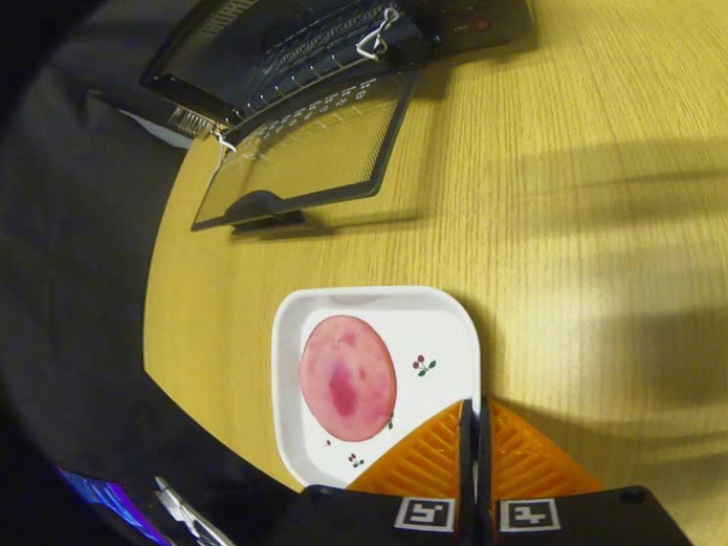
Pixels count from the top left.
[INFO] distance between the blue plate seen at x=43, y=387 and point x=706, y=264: Not found
